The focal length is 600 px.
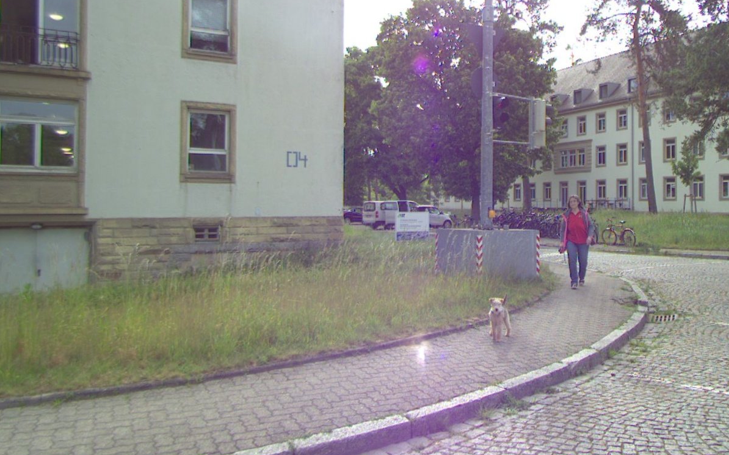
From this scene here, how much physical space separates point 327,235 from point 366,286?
1089cm

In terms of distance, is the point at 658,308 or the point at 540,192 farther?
the point at 540,192

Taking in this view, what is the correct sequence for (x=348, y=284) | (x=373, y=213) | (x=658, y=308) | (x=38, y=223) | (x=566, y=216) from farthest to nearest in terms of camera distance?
(x=373, y=213), (x=38, y=223), (x=566, y=216), (x=658, y=308), (x=348, y=284)

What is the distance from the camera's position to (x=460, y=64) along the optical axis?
30545 millimetres

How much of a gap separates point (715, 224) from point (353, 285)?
2050cm

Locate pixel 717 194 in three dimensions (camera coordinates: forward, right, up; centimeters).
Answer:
(4872, 3040, 268)

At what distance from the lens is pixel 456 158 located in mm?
36811

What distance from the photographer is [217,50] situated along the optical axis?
1822 centimetres

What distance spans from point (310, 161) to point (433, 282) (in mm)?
11205

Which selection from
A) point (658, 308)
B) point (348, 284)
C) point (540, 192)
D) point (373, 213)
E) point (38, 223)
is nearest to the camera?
point (348, 284)

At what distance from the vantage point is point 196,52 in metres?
17.8

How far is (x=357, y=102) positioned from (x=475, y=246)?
4616 centimetres

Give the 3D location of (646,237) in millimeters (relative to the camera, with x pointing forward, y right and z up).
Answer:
(19403, 9526, -346)

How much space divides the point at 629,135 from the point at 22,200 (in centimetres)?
5472

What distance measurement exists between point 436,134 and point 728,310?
22.9m

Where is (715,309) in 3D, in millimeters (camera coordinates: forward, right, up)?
(8759, 5369, -1225)

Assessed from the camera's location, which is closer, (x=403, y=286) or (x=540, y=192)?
(x=403, y=286)

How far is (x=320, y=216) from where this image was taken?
770 inches

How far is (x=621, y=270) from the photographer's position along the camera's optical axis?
45.7 feet

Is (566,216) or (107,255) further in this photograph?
(107,255)

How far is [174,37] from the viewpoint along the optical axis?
17612mm

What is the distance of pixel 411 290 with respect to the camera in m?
8.50

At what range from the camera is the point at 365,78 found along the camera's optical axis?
53300 mm
